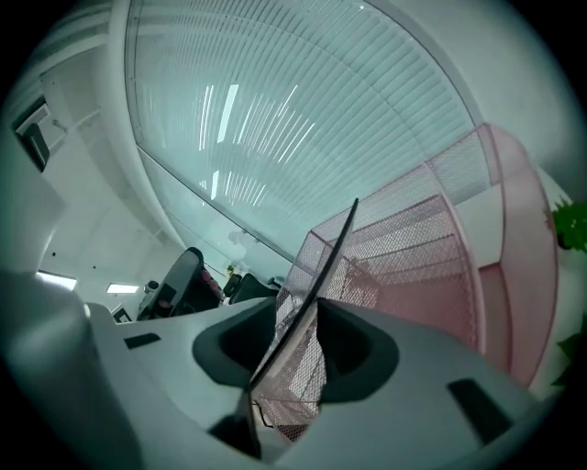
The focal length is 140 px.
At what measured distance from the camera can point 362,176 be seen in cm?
37.4

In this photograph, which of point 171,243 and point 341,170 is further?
point 171,243

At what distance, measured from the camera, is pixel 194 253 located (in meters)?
0.14

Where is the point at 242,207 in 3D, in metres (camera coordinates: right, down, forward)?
(-0.279, -0.140, 0.716)

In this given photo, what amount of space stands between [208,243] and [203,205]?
2.917ft

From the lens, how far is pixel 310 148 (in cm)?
37.1

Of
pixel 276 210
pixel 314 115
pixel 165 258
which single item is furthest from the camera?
pixel 165 258

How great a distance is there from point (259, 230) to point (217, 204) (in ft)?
1.00

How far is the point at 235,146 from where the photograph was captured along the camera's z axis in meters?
0.44

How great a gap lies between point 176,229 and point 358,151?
2.60 metres

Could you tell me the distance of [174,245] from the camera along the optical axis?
3.27m

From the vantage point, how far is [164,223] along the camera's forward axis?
77.69 inches

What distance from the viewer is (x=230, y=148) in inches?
17.94

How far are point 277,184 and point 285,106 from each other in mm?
271

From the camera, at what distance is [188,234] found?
1714 mm

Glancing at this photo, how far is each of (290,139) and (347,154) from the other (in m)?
0.17

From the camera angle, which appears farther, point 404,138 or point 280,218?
point 280,218

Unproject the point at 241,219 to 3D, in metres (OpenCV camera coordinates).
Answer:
(-0.317, -0.079, 0.803)

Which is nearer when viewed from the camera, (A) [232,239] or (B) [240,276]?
(A) [232,239]

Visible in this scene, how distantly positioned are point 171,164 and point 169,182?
24.8 centimetres

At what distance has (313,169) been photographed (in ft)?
1.38

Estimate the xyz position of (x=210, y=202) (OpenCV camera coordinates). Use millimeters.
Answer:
(-531, -193, 791)

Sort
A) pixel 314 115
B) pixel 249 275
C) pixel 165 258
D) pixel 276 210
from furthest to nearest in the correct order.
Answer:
pixel 165 258
pixel 249 275
pixel 276 210
pixel 314 115
